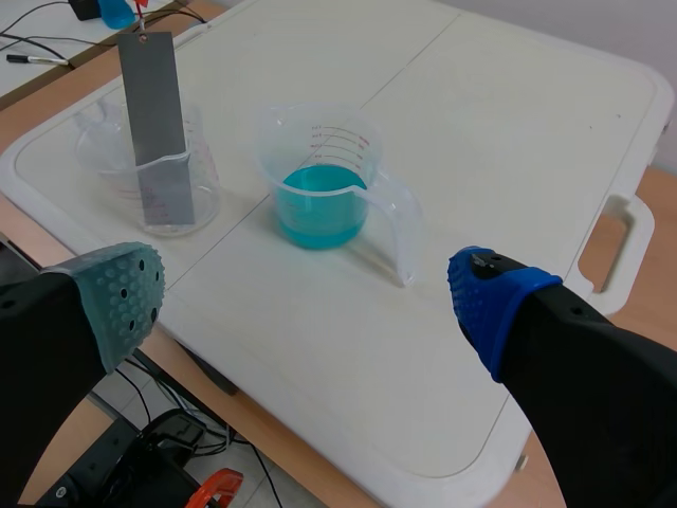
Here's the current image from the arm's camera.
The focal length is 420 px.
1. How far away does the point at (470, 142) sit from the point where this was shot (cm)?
42.4 centimeters
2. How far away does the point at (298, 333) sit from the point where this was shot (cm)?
31.4 centimeters
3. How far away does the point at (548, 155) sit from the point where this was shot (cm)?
41.3 centimeters
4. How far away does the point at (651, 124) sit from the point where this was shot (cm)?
43.8 centimeters
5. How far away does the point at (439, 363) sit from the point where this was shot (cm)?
30.1 centimeters
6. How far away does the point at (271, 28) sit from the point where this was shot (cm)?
54.0 centimeters
